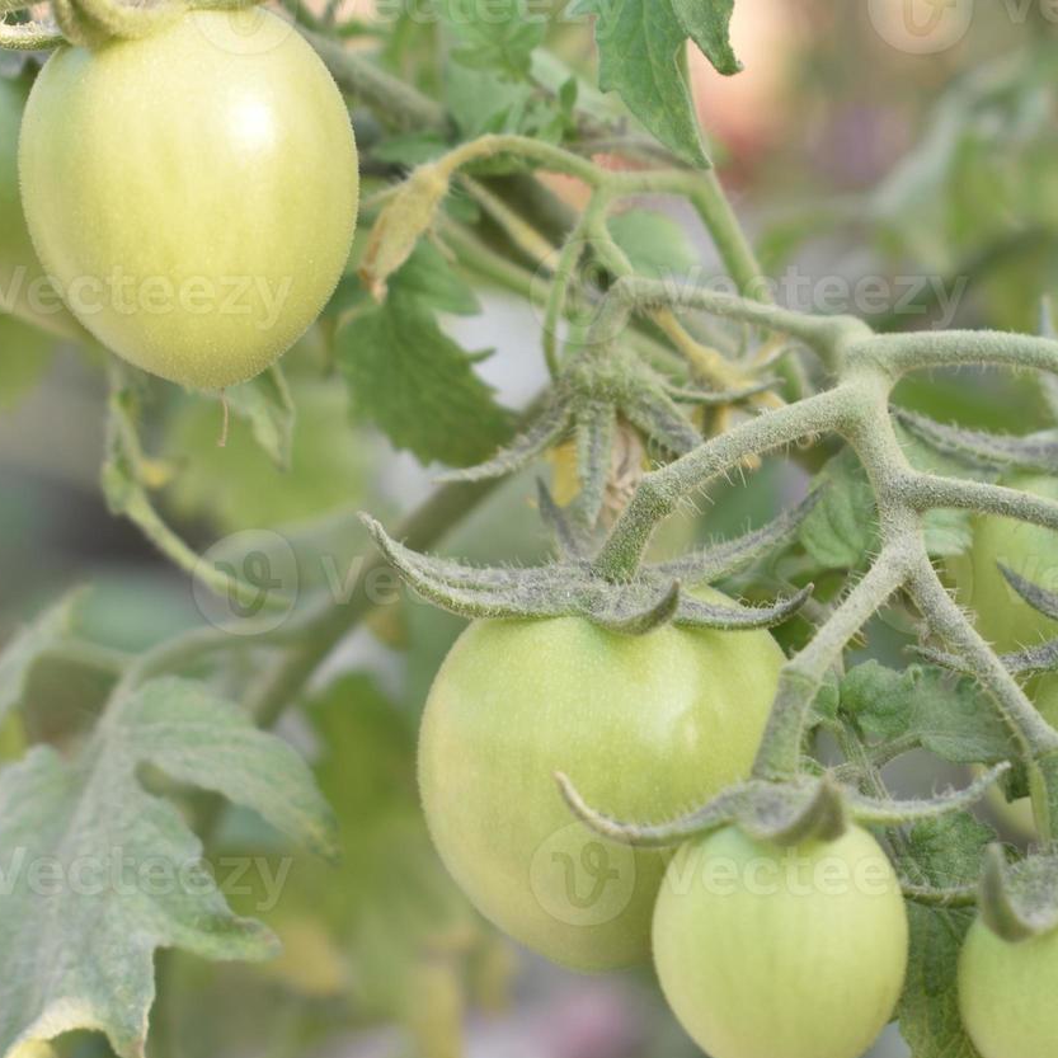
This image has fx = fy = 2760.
What's the distance from my viewpoint to the oval green tomato @ x=606, y=748 in centimeters? A rough figure will do. Answer: 32
Compute the depth difference, the point at x=595, y=419 minus the point at x=786, y=878. [centimeters] A rough figure will do. Answer: 5
Depth estimate for the tomato cluster @ x=837, y=899, please. [centimeters] A rough figure will do. Answer: 30
Distance of the tomato calyx @ x=600, y=591 from the lens in centimeters? A rough figure will do. Answer: 33
I'd like to know the distance between the tomato cluster @ x=837, y=899 and the tomato calyx @ x=600, y=591. [centimeters] A rough figure will do. Answer: 5
What's the depth of the point at x=661, y=639 in this frame in centimeters? A rough figure will do. Answer: 33
